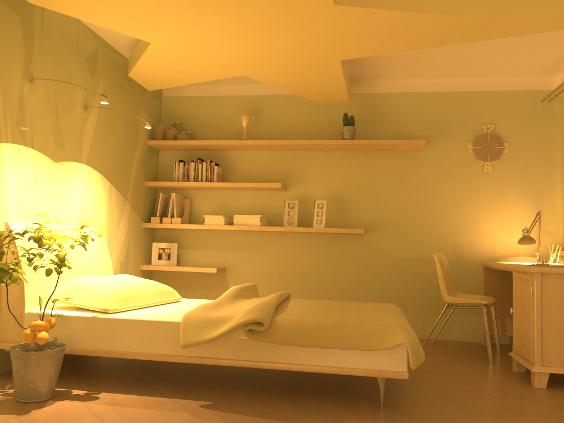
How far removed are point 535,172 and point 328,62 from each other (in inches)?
88.5

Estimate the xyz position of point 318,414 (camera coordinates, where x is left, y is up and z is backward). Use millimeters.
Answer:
(-175, -974, -2365)

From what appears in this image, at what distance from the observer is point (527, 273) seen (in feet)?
10.2

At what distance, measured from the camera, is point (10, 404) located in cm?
236

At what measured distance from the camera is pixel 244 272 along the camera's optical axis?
4.81m

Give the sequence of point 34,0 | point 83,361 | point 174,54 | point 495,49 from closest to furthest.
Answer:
1. point 34,0
2. point 83,361
3. point 174,54
4. point 495,49

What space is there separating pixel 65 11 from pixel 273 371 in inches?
100

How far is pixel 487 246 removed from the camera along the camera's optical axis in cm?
446

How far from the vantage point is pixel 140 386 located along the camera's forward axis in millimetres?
2733

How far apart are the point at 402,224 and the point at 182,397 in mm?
2757

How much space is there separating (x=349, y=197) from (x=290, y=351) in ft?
7.94

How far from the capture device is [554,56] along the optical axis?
13.1 ft

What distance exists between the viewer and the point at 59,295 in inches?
115

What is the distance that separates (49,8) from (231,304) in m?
2.07

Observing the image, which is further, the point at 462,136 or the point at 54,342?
the point at 462,136

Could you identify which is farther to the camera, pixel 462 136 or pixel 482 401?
pixel 462 136

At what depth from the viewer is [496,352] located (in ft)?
13.0

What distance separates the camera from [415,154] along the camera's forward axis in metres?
4.63

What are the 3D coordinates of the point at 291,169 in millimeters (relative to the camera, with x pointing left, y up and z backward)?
(-89, 409, -4810)

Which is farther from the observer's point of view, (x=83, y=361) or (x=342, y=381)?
(x=83, y=361)

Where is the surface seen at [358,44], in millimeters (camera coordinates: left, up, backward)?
(-511, 1109, -3271)

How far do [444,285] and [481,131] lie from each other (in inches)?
63.3

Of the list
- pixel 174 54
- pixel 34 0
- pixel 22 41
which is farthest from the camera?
pixel 174 54
